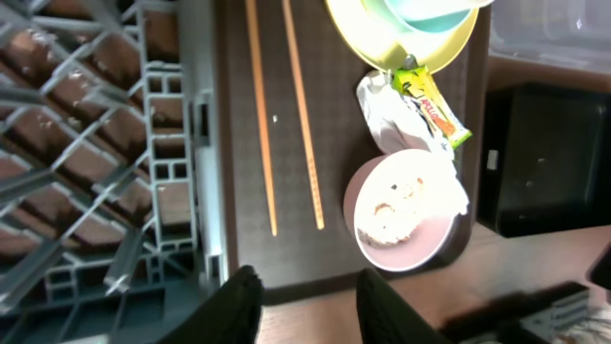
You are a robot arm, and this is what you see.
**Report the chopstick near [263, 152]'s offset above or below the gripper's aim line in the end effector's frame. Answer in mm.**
37 mm down

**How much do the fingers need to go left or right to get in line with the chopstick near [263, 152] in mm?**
40 mm left

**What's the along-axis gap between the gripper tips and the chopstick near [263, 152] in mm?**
193 mm

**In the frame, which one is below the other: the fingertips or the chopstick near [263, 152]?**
the fingertips

